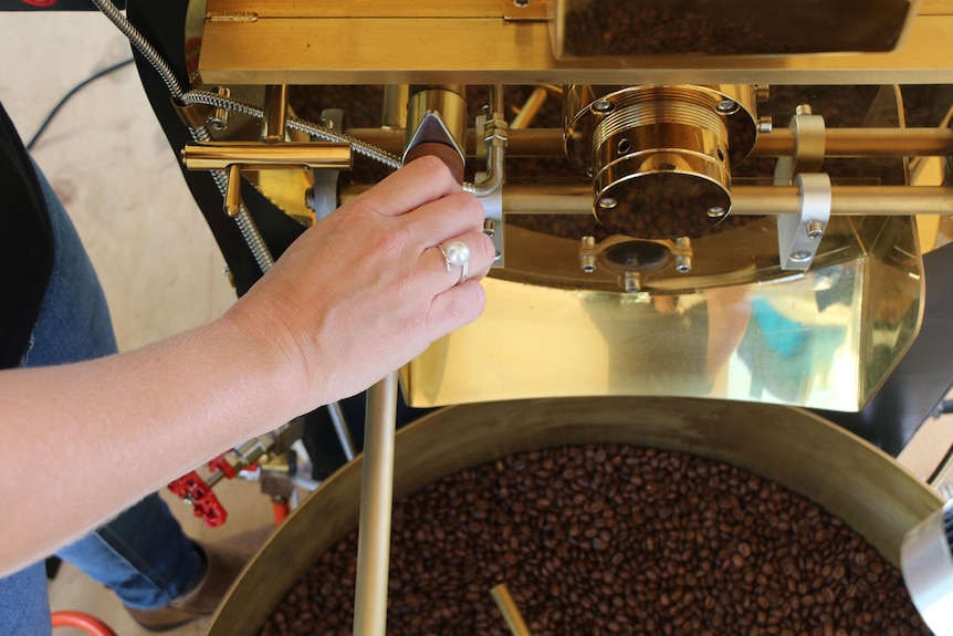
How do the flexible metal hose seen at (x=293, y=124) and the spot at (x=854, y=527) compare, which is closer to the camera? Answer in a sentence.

The flexible metal hose seen at (x=293, y=124) is closest.

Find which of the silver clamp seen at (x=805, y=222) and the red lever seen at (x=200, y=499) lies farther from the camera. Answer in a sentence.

The red lever is further away.

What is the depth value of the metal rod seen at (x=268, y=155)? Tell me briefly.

Looks like 67.1 centimetres.

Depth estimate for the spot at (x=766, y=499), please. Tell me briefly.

Somewhere near 103.5 centimetres.

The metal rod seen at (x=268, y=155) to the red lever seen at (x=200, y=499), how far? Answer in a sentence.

I get 41.1 centimetres.

